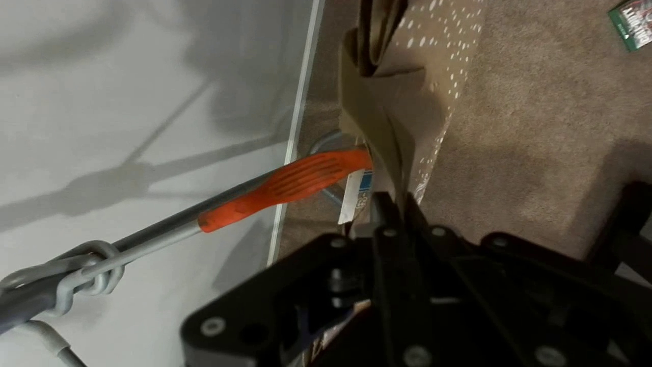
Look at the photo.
> Estimate depth: the surface at (505, 166). [mm] A rough figure will do. Tell me briefly.
1239 millimeters or so.
> I need to know: is the green packet at (633, 26) nearer the camera than the surface at (103, 299) is?
no
> For this photo, is the surface at (541, 221) or the surface at (184, 104) closer to the camera? Tell me briefly.
The surface at (184, 104), it seems.
> Quick sanity check: the surface at (606, 150) more than 2700 millimeters out from the camera?
no
> Tell me the distance between the surface at (103, 299) and the surface at (541, 221). [mm] A rough figure will do. Tell me briefly.
Looks like 1253 millimeters.
> How far off is the surface at (169, 229) from whoever took this picture? [mm] A rough figure will do. Tell me briefly.
Looks like 489 millimeters.
